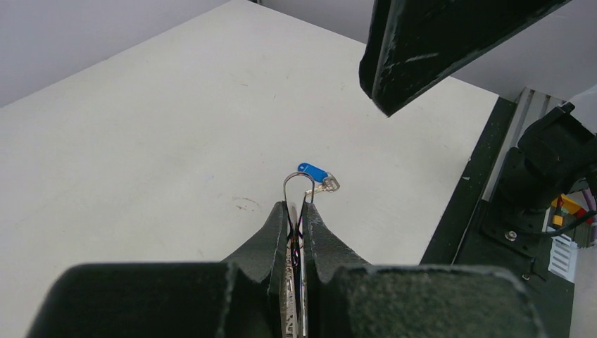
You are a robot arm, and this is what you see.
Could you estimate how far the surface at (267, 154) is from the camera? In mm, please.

Approximately 479 millimeters.

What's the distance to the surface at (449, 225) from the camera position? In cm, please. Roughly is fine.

Approximately 41 centimeters.

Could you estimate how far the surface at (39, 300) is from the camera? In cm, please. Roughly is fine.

Approximately 33 centimeters.

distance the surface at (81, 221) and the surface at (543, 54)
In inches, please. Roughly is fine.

Approximately 32 inches.

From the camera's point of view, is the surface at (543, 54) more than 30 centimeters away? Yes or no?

Yes.

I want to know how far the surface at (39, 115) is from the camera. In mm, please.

Approximately 513 millimeters.

